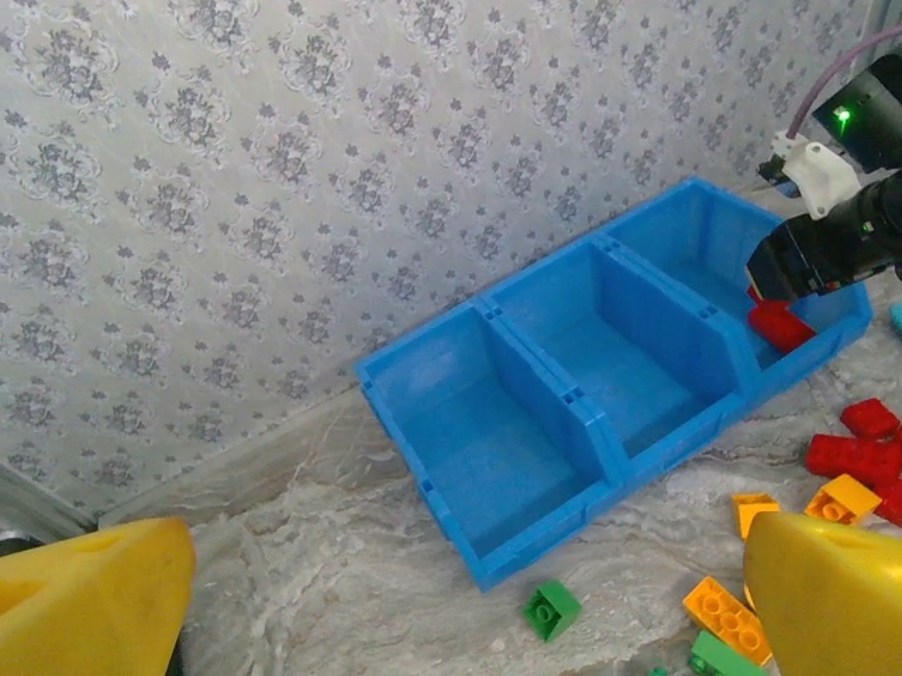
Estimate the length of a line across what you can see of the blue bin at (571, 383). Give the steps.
Real size ≈ 25.0 cm
Opposite edges: (559, 251), (682, 461)
Apparent size = √((682 − 559)² + (461 − 251)²) = 243 px
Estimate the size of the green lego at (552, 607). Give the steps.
Real size ≈ 4.3 cm
Opposite edges: (532, 626), (570, 592)
Apparent size = √((570 − 532)² + (626 − 592)²) = 51 px
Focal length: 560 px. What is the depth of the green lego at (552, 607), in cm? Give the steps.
Distance from the camera = focal length × real size ÷ apparent size = 560 × 4.3 ÷ 51 = 47.2 cm
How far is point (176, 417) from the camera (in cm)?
64.2
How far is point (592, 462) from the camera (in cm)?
48.8
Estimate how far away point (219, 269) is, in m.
0.559
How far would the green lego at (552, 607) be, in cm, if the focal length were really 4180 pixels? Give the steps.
Distance from the camera = focal length × real size ÷ apparent size = 4180 × 4.3 ÷ 51 = 352.4 cm
